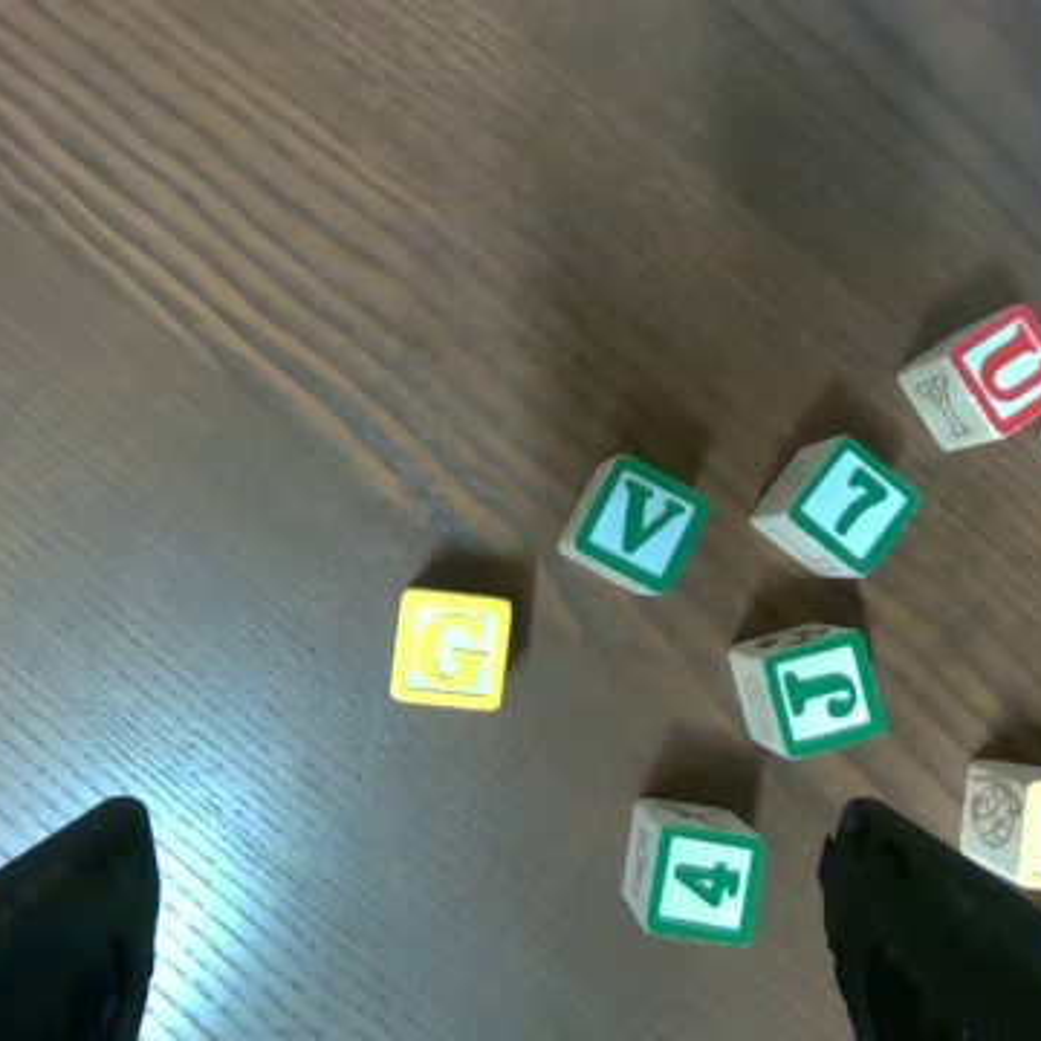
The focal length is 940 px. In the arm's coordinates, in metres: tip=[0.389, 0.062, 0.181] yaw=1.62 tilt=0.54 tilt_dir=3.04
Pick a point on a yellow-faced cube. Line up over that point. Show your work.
Yellow-faced cube: pixel (455, 623)
Spot straight below the gripper: (426, 692)
Gap right in the picture ≈ 0.007 m
Gap up in the picture ≈ 0.019 m
Picture right, in the arm's axes = (cos(yaw), sin(yaw)) = (cos(1.62), sin(1.62)) = (-0.049, 0.999)
Picture up, in the arm's axes = (-sin(yaw), cos(yaw)) = (-0.999, -0.049)
Move = gap right × picture right + gap up × picture up = 0.007 × (-0.049, 0.999) + 0.019 × (-0.999, -0.049) = (-0.019, 0.006) m
New position = tip + move = (0.389, 0.062) + (-0.019, 0.006) = (0.370, 0.068) m
Distance to move = √((-0.019)² + 0.006²) = 0.01992 m
Lined up to begin with (within 0.02 m)? 0.01992 < 0.02, so yes
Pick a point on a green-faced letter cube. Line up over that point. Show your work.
Green-faced letter cube: pixel (840, 504)
Spot straight below the gripper: (426, 692)
Gap right in the picture ≈ 0.115 m
Gap up in the picture ≈ 0.053 m
Picture right, in the arm's axes = (cos(yaw), sin(yaw)) = (cos(1.62), sin(1.62)) = (-0.049, 0.999)
Picture up, in the arm's axes = (-sin(yaw), cos(yaw)) = (-0.999, -0.049)
Move = gap right × picture right + gap up × picture up = 0.115 × (-0.049, 0.999) + 0.053 × (-0.999, -0.049) = (-0.059, 0.112) m
New position = tip + move = (0.389, 0.062) + (-0.059, 0.112) = (0.330, 0.174) m
Distance to move = √((-0.059)² + 0.112²) = 0.127 m
Lined up to begin with (within 0.02 m)? 0.127 ≥ 0.02, so no
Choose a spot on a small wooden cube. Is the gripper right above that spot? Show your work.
Small wooden cube: pixel (698, 851)
Spot straight below the gripper: (426, 692)
Gap right in the picture ≈ 0.075 m
Gap up in the picture ≈ -0.043 m
Picture right, in the arm's axes = (cos(yaw), sin(yaw)) = (cos(1.62), sin(1.62)) = (-0.049, 0.999)
Picture up, in the arm's axes = (-sin(yaw), cos(yaw)) = (-0.999, -0.049)
Move = gap right × picture right + gap up × picture up = 0.075 × (-0.049, 0.999) + (-0.043) × (-0.999, -0.049) = (0.039, 0.077) m
New position = tip + move = (0.389, 0.062) + (0.039, 0.077) = (0.428, 0.139) m
Distance to move = √(0.039² + 0.077²) = 0.086 m
Lined up (within 0.02 m)? 0.086 ≥ 0.02, so no
